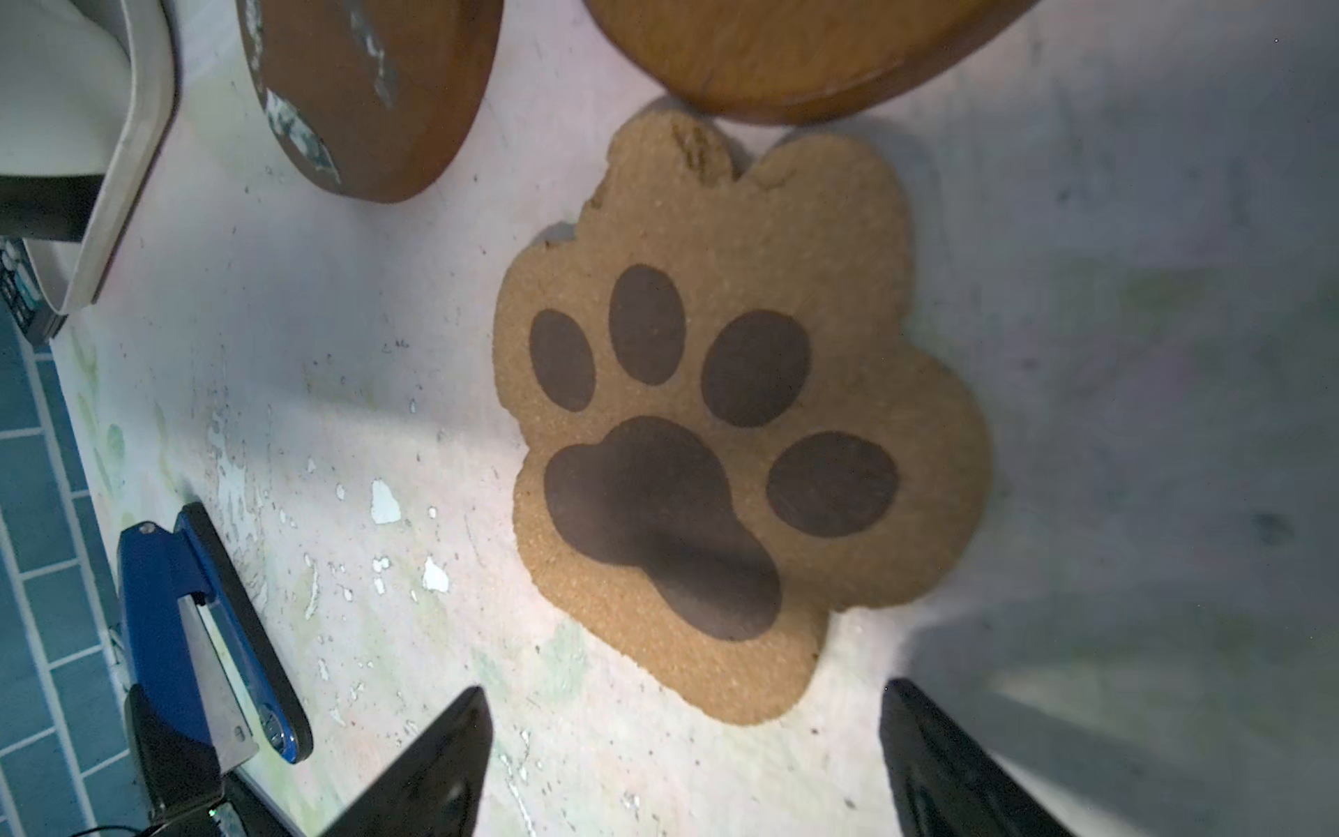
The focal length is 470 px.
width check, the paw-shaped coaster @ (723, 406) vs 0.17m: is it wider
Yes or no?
no
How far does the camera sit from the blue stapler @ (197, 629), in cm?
26.1cm
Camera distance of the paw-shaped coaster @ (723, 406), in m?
0.102m
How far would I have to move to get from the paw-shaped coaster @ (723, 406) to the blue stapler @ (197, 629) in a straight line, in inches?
13.3in
